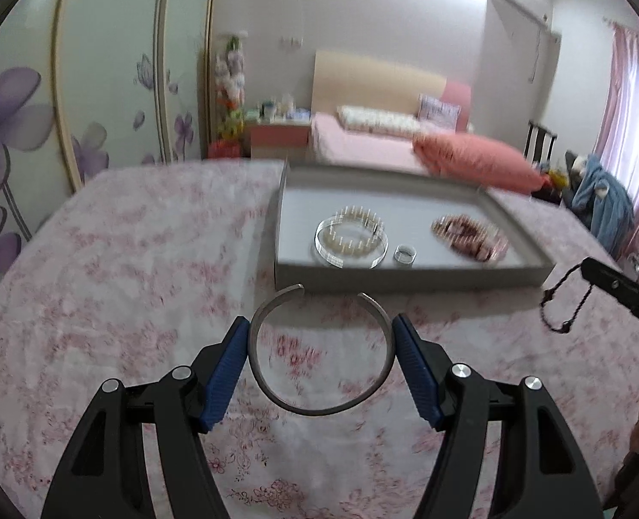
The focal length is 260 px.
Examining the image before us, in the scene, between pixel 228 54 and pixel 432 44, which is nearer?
pixel 228 54

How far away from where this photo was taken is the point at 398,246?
273 millimetres

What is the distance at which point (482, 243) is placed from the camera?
273mm

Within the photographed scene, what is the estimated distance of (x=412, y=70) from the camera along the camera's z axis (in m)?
1.742

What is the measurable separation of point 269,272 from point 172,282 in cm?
8.9

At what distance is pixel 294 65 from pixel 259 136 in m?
0.709

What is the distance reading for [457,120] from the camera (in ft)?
6.514

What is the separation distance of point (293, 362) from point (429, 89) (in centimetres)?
249.4

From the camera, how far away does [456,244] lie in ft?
0.917

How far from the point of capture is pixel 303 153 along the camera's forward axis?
191.5cm

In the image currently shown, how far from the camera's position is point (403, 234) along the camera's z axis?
29.5cm

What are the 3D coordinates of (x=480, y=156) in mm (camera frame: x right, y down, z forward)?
(828, -525, 1098)

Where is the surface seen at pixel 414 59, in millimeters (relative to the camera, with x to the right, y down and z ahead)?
(832, -1744, 1708)

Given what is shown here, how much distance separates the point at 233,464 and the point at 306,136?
2.007 m

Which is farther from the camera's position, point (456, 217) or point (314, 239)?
point (456, 217)

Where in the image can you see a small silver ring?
[404,252]

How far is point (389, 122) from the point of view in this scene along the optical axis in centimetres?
170.3

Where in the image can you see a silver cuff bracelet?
(318, 407)

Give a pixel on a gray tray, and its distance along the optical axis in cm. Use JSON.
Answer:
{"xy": [408, 275], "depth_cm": 20.7}

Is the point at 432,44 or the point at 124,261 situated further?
the point at 432,44

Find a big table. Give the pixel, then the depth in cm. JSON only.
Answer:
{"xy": [108, 273], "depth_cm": 20.2}

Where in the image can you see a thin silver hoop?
(322, 248)
